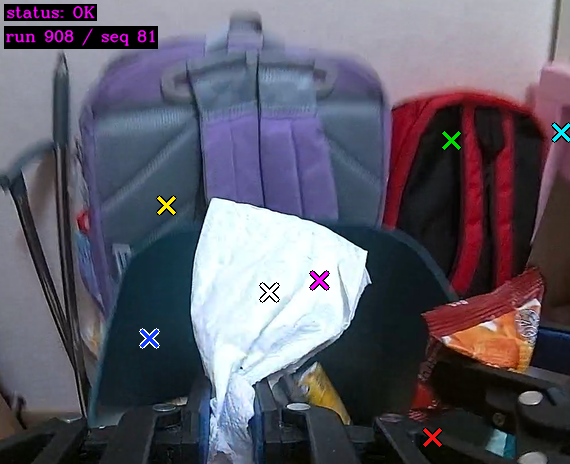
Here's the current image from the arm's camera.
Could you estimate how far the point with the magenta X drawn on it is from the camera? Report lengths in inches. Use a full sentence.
The image puts the point with the magenta X drawn on it at a depth of 6.2 in.
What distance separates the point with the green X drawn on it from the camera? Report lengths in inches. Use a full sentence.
The point with the green X drawn on it is at a depth of 21.3 in.
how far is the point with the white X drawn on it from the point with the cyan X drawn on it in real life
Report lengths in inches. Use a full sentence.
The segment joining the point with the cyan X drawn on it and the point with the white X drawn on it has a length of 24.0 in.
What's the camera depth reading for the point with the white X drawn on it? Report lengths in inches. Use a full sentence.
The point with the white X drawn on it is at a depth of 5.9 in.
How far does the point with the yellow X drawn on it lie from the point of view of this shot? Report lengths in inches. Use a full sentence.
The range from the camera to the point with the yellow X drawn on it is 15.3 in.
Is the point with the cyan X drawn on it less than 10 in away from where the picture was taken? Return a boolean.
False
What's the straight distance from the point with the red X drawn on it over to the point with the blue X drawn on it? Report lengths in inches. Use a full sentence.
Measured in 3D, the distance from the point with the red X drawn on it to the point with the blue X drawn on it is 10.6 in.
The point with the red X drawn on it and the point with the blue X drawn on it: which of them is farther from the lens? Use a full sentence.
Between the point with the red X drawn on it and the point with the blue X drawn on it, the object deeper in the scene is the point with the blue X drawn on it.
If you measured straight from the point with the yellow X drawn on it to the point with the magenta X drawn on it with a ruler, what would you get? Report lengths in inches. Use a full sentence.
The straight-line distance between the point with the yellow X drawn on it and the point with the magenta X drawn on it is 10.4 in.
